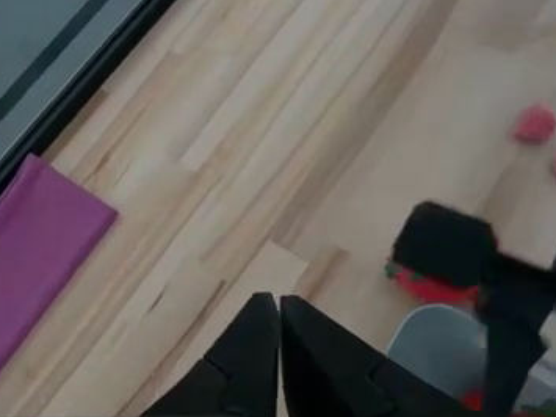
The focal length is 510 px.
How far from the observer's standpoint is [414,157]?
0.458 m

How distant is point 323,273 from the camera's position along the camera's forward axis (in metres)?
0.422

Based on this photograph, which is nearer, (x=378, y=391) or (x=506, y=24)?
(x=378, y=391)

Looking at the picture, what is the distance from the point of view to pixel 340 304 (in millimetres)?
410

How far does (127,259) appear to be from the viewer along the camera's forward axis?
443mm

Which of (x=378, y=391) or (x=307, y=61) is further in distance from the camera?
(x=307, y=61)

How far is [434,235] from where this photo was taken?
22.8cm

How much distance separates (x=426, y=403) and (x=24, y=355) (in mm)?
437

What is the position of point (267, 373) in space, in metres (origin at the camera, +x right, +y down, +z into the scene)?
(-0.002, 0.023, 0.069)

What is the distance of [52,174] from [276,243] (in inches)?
9.00

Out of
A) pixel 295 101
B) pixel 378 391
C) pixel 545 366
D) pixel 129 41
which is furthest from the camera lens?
pixel 129 41

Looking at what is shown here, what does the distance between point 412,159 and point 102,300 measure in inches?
11.74

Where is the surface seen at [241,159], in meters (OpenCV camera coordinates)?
(-0.035, -0.045, 0.474)

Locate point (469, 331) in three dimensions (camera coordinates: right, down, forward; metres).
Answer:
(0.121, 0.079, 0.333)

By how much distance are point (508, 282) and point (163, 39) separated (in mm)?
443

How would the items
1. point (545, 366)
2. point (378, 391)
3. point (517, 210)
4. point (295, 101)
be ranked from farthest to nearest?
point (295, 101), point (517, 210), point (545, 366), point (378, 391)

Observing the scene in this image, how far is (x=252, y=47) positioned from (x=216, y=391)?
501 millimetres

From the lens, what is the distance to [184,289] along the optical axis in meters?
0.427

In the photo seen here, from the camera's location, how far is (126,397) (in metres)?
0.393

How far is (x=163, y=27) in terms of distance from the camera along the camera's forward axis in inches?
21.70

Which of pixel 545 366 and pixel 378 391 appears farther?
pixel 545 366

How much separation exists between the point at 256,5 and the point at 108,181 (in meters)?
0.245

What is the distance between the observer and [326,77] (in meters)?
0.502
